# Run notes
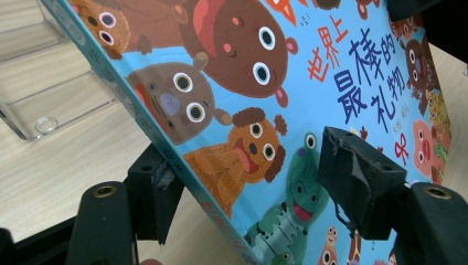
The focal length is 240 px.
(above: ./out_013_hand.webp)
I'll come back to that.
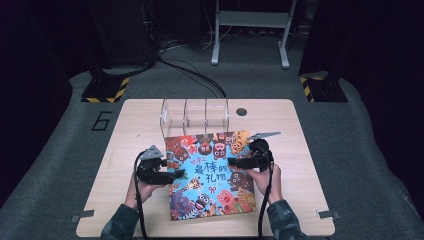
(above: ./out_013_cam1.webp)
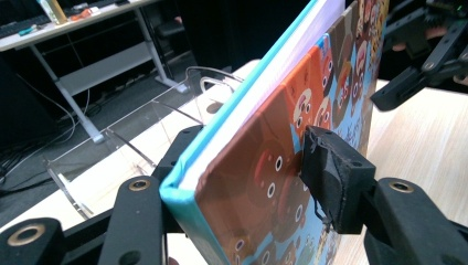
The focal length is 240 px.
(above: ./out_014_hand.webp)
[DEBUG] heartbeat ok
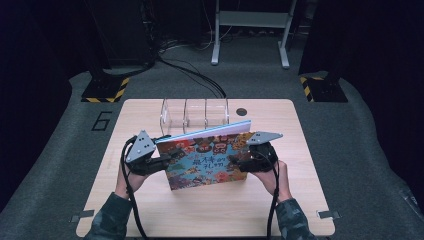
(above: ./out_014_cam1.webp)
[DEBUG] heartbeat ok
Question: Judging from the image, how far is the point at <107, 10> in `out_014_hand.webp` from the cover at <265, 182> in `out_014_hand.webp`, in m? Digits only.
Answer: 1.774

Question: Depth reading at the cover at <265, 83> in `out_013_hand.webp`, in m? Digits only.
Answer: 0.089

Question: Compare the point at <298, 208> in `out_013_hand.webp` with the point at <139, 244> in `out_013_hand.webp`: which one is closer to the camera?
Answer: point at <298, 208> in `out_013_hand.webp`

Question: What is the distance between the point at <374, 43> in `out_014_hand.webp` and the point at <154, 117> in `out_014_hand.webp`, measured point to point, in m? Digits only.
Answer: 0.319

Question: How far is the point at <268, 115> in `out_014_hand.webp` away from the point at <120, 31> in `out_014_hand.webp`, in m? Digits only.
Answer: 2.332

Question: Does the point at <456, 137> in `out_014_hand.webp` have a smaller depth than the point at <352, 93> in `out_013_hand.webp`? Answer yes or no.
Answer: No.

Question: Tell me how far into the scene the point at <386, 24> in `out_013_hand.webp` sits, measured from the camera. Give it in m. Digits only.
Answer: 0.173

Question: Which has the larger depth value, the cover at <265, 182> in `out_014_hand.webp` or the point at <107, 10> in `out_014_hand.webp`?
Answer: point at <107, 10> in `out_014_hand.webp`

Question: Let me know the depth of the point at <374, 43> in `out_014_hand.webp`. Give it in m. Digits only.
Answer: 0.216

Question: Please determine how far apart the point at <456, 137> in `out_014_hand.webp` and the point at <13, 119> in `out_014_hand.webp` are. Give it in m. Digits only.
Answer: 2.024

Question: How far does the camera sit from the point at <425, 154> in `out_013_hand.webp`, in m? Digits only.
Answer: 0.202

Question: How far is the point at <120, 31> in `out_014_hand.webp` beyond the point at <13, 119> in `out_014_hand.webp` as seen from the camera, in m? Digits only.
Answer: 0.558

